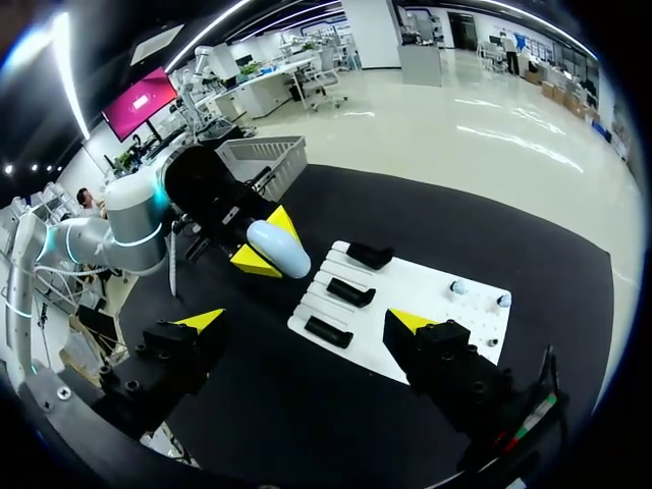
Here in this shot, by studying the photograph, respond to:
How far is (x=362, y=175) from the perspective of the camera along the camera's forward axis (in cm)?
43.6

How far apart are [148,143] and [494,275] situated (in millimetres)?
2933

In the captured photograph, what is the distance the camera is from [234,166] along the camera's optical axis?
0.651m

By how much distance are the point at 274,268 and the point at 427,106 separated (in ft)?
9.898

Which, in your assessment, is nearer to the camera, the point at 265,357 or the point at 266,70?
the point at 265,357

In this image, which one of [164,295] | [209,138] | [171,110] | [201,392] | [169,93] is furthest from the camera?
[171,110]

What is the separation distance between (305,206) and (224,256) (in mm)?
195

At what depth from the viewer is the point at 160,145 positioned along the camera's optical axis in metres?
1.297

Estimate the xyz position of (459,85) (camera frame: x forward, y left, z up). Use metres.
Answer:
(2.462, -2.647, 2.768)

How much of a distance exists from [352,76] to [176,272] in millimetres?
5003

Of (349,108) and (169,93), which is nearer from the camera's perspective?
(169,93)

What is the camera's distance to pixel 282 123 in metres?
2.869

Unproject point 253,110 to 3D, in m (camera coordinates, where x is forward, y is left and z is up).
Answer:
(3.456, 1.143, 2.408)

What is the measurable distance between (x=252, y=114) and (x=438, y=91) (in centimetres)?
337.1

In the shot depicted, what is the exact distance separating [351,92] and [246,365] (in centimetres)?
388.2

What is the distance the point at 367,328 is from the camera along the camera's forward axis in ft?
0.834

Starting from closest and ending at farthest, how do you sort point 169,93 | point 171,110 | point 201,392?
point 201,392 → point 169,93 → point 171,110

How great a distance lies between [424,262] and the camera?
0.938 feet

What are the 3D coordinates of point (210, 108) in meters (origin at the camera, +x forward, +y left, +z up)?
(3.630, 2.213, 2.775)

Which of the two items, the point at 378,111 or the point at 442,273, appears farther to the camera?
the point at 378,111

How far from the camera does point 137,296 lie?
0.434 m

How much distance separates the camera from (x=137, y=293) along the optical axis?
44.1 cm

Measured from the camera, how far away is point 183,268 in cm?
43.5
